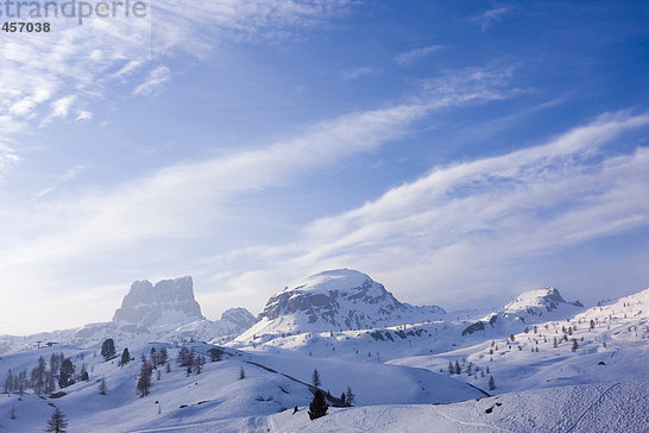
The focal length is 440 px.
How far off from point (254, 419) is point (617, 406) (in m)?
45.3

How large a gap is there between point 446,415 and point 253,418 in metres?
32.4

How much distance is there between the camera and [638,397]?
3308 cm

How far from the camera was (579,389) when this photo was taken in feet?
122

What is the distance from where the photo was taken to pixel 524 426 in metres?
33.0

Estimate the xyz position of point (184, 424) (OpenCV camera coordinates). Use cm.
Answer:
(-2265, 3359, 7153)

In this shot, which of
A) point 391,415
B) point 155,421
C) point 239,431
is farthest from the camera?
point 155,421

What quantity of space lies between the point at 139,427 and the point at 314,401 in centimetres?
3778

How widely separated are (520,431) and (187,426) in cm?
4727

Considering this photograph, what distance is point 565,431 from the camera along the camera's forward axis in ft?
102

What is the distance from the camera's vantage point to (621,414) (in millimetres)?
31448

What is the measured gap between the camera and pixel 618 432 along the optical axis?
96.4 feet

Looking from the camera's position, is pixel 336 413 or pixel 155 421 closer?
pixel 336 413

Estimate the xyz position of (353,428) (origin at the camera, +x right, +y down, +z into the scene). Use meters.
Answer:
(2.80, 20.31, 42.15)

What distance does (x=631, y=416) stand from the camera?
30755 millimetres

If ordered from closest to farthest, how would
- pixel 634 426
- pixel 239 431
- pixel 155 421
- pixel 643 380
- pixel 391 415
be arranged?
pixel 634 426 → pixel 643 380 → pixel 391 415 → pixel 239 431 → pixel 155 421

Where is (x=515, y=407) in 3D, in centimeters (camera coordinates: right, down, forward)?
(1604, 1601, 3680)

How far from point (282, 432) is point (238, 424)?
492 inches

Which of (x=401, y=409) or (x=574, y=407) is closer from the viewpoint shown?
(x=574, y=407)

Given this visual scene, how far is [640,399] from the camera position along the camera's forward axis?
32826 mm

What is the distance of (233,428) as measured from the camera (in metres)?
56.2

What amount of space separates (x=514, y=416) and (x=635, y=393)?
9362mm

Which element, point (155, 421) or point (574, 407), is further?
point (155, 421)
